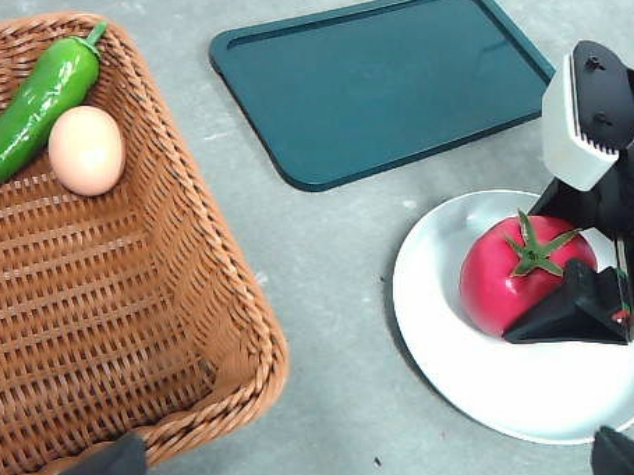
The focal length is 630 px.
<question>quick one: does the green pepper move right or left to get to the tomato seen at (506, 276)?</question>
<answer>right</answer>
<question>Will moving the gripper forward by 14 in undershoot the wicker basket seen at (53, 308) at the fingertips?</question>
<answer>No</answer>
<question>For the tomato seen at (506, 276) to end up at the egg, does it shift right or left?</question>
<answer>left</answer>
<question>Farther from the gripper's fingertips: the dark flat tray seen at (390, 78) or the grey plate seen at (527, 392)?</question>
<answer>dark flat tray</answer>
